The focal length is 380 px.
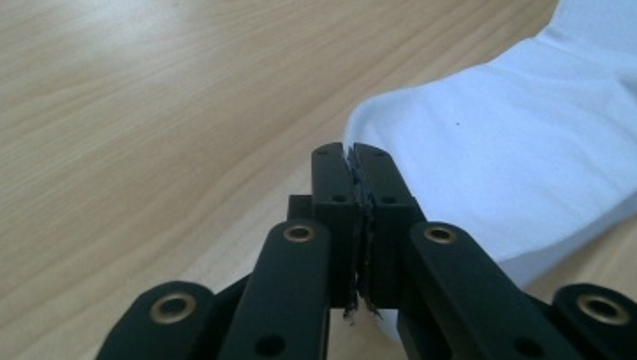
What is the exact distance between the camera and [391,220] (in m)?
0.081

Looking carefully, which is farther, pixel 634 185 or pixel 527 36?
pixel 527 36

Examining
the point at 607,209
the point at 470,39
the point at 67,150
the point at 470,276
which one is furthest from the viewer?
the point at 470,39

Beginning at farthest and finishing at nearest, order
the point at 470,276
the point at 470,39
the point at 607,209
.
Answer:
the point at 470,39
the point at 607,209
the point at 470,276

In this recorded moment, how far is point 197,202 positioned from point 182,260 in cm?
2.7

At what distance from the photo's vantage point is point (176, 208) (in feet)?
0.570

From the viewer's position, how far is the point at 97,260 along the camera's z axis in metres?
0.162

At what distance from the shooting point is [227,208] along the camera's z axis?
17.4 cm

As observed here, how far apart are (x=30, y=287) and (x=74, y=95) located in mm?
103

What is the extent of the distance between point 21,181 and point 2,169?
0.53 inches

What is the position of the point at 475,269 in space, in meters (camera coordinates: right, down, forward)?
(0.027, 0.016, 0.066)

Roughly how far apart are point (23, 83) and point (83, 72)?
3.1 cm

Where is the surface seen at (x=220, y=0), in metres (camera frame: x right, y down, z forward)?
(-0.062, -0.115, 0.246)

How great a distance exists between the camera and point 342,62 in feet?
0.719

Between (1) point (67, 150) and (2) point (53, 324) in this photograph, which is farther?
(1) point (67, 150)

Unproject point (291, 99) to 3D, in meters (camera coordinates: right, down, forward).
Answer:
(-0.014, -0.043, 0.205)

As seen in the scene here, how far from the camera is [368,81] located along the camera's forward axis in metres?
0.212

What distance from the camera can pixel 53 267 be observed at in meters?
0.160

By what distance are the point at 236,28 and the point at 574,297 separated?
224 millimetres

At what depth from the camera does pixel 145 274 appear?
15.9cm

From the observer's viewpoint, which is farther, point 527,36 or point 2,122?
point 527,36

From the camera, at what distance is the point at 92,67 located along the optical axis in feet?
0.710

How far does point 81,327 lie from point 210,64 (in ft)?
0.477
